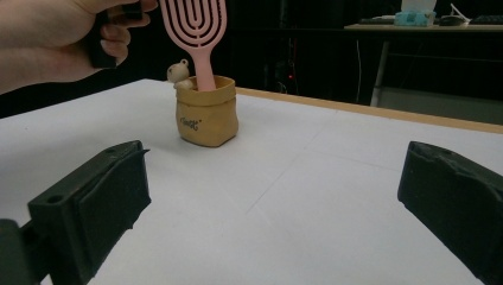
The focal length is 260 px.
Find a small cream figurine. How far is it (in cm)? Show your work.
Position in the image: (177, 74)
Edge pixels: (176, 65), (182, 88)
Size in the image = √((182 − 176)² + (88 − 65)²) = 24 px
Actual size ≈ 2.8 cm
Depth = focal length × actual size / size in the image = 260 × 2.8 / 24 = 30.3 cm
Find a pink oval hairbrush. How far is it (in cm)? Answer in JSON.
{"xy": [195, 18], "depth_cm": 30.5}
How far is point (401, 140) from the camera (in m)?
0.33
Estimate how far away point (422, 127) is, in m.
0.36
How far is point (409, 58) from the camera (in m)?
1.43
